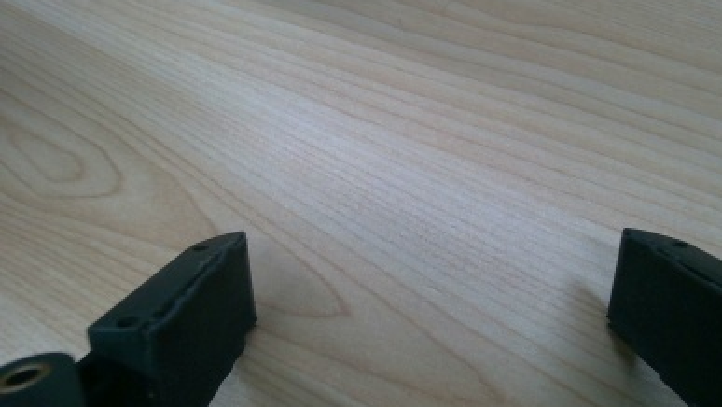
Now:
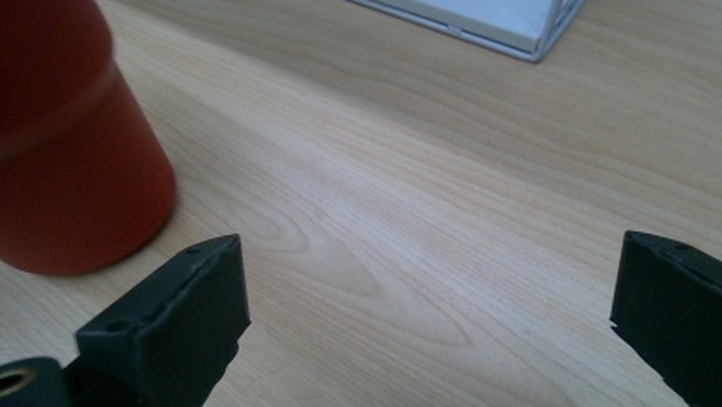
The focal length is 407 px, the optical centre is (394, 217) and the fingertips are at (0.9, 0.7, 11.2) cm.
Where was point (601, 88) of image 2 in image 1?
out of view
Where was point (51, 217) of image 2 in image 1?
out of view
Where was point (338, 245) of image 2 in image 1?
[166, 181]
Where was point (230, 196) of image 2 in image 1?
[16, 124]
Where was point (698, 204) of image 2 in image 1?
[694, 86]
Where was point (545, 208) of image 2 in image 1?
[474, 106]
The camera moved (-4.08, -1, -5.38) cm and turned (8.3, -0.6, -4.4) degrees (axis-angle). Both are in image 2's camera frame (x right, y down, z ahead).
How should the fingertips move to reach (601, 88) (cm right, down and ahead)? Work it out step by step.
In image 1: out of view, so can't triangulate
Depth ≈ 24.2 cm
Right of the camera ≈ 12.4 cm
Down from the camera ≈ -7.8 cm
Offset = (right, down, depth) - fingertips = (12.4, -7.8, 24.2) - (0.9, 0.7, 11.2) = (11.5, -8.5, 13.0) cm
Would the fingertips close on that exact spot? no
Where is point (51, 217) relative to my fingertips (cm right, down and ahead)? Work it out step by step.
In image 1: out of view, so can't triangulate
Depth ≈ 13.3 cm
Right of the camera ≈ -11.4 cm
Down from the camera ≈ 0.0 cm
Offset = (right, down, depth) - fingertips = (-11.4, 0.0, 13.3) - (0.9, 0.7, 11.2) = (-12.3, -0.7, 2.1) cm
Would the fingertips close on that exact spot? no
